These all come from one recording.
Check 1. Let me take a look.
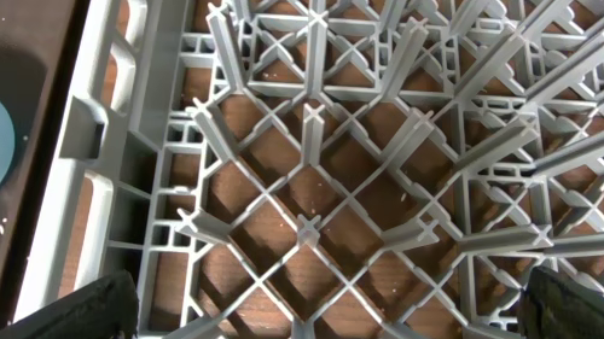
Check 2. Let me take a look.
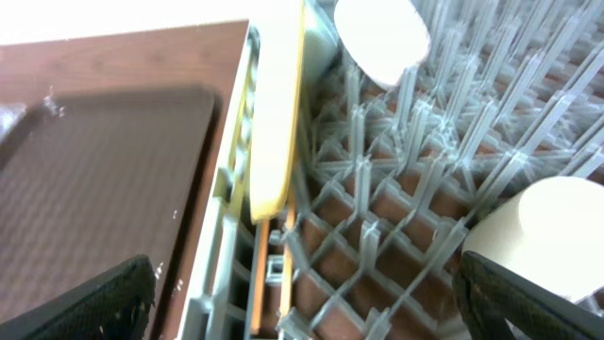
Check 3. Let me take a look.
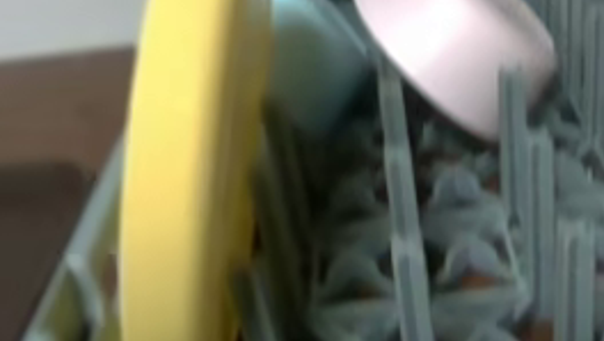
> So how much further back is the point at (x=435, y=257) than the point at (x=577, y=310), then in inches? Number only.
4.1
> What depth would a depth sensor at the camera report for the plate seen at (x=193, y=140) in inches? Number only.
7.3
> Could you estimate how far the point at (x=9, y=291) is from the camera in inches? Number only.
15.6
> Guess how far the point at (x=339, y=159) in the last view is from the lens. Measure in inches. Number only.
16.1
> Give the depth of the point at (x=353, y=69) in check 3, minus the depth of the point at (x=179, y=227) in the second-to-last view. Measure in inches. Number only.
3.0
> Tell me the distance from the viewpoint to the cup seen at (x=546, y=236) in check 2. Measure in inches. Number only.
6.7
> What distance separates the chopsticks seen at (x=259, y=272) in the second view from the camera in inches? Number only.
10.4
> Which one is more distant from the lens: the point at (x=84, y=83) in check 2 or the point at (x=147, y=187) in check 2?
point at (x=84, y=83) in check 2
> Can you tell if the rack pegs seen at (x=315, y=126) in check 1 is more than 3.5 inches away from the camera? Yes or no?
Yes
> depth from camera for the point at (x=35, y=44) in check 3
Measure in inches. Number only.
25.5
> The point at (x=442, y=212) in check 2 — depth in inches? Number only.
11.3
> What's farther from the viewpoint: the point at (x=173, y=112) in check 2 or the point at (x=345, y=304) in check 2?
point at (x=173, y=112) in check 2
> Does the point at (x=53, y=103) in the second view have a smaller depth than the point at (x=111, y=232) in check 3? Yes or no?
No
